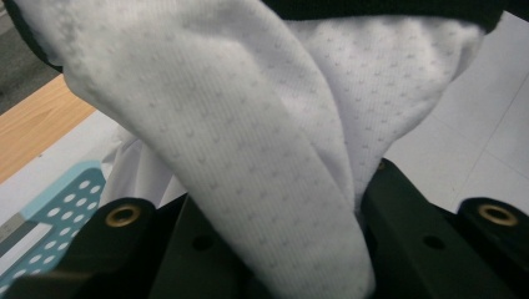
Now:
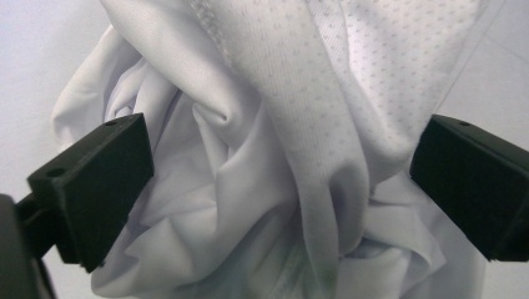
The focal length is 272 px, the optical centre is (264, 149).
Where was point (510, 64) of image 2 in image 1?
[431, 119]
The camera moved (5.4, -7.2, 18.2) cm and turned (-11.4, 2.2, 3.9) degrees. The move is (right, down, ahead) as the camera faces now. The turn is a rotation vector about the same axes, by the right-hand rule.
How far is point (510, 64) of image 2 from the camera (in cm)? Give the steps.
In image 1: (431, 119)
Lens distortion: small
Corrected for the turn = (431, 119) rotated by (11.4, -2.2, -3.9) degrees = (420, 52)
Parallax in x = 420 − 510 = -90 px
Pixels from centre = 420 − 264 = 156 px
Depth = (focal length × move right − pixels from centre × move ahead) / parallax = (272 × 5.4 − 156 × 18.2) / (-90) = (1468.8 − 2839.2) / (-90) = -1370.4 / (-90) = 15.2 cm
